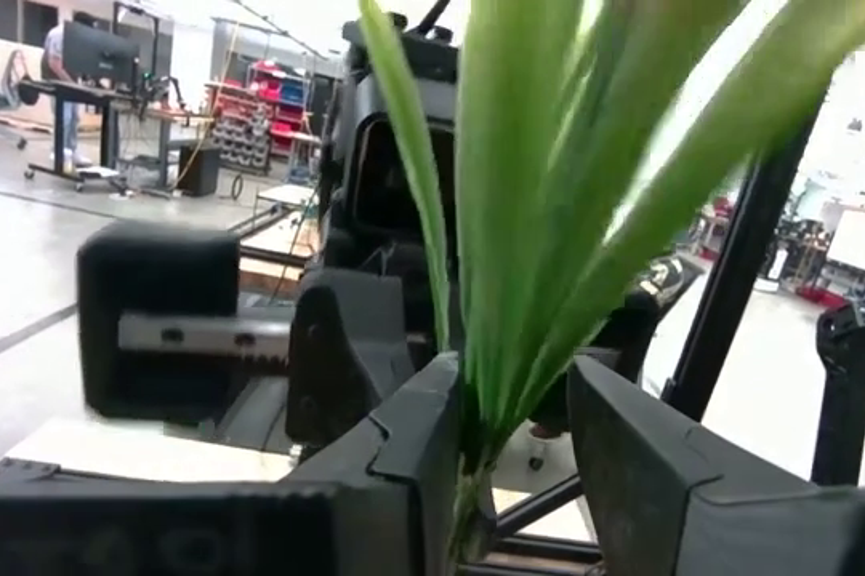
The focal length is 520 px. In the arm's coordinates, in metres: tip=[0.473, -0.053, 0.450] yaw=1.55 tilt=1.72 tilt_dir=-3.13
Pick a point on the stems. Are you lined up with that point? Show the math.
Stems: pixel (495, 322)
Spot straight below the gripper: (487, 515)
Error right in the picture: about -0.010 m
Error up in the picture: about -0.018 m (measured parallel to the ground, though from here the point appears above the landing spot)
Picture right, in the arm's axes = (cos(yaw), sin(yaw)) = (cos(1.55), sin(1.55)) = (0.021, 1.000)
Picture up, in the arm's axes = (-sin(yaw), cos(yaw)) = (-1.000, 0.021)
Move = error right * picture right + error up * picture up = -0.010 * (0.021, 1.000) + (-0.018) * (-1.000, 0.021) = (0.018, -0.010) m
Goal = tip + move = (0.473, -0.053) + (0.018, -0.010) = (0.491, -0.063) m
Distance to move = sqrt(0.018^2 + (-0.010)^2) = 0.021 m
Lined up (within 0.02 m)? 0.021 >= 0.02, so no
